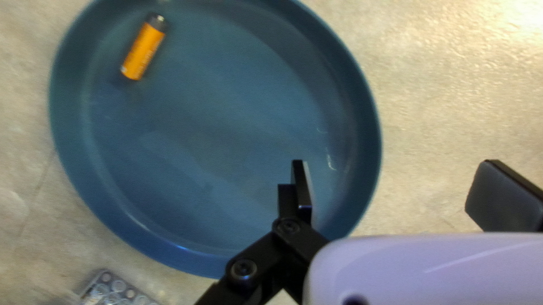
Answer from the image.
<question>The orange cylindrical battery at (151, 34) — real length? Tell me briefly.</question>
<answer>5.3 cm.</answer>
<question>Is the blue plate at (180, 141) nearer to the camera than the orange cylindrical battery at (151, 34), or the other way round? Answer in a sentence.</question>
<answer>The orange cylindrical battery sits closer.</answer>
